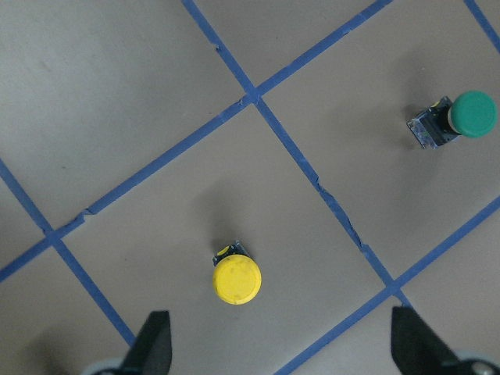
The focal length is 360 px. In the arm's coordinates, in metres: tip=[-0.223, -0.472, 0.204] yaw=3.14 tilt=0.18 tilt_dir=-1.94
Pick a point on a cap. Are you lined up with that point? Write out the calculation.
Cap: at (237, 273)
Going straight down, the gripper lands at: (257, 270)
Error right in the image ≈ -0.015 m
Error up in the image ≈ -0.001 m
Image right, in the arm's axes = (cos(yaw), sin(yaw)) = (cos(3.14), sin(3.14)) = (-1.000, 0.002)
Image up, in the arm's axes = (-sin(yaw), cos(yaw)) = (-0.002, -1.000)
Move = error right * image right + error up * image up = -0.015 * (-1.000, 0.002) + (-0.001) * (-0.002, -1.000) = (0.015, 0.001) m
New position = tip + move = (-0.223, -0.472) + (0.015, 0.001) = (-0.208, -0.471) m
Length of the move = sqrt(0.015^2 + 0.001^2) = 0.015 m
Lined up (within 0.02 m)? 0.015 < 0.02, so yes
